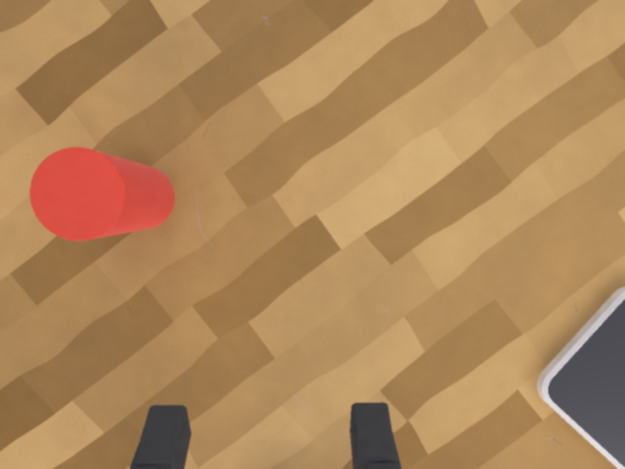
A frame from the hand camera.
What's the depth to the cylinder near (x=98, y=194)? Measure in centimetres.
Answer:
16.7 cm.
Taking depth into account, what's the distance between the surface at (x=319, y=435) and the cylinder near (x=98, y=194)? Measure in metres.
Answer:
0.156 m.
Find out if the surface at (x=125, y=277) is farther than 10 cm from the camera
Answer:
Yes.
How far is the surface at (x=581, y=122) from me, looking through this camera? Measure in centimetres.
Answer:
25.5 cm.
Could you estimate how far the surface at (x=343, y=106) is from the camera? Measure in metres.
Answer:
0.248 m.
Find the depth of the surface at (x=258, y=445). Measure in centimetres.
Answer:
25.5 cm.
